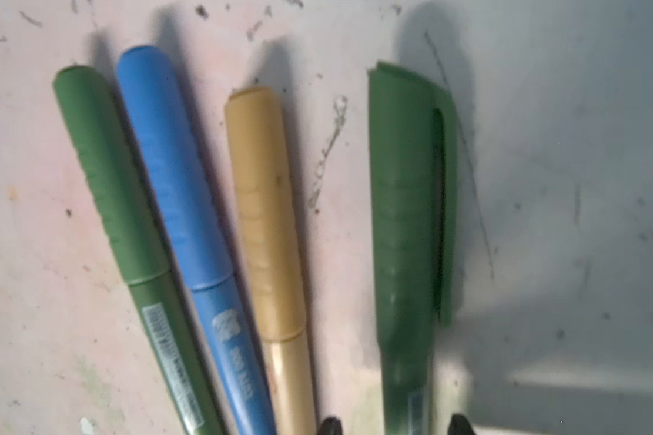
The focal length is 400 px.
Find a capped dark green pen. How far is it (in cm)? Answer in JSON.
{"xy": [411, 220], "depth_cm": 7.9}
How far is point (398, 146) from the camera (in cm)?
7.5
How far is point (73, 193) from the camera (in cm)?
14.0
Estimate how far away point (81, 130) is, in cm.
11.0
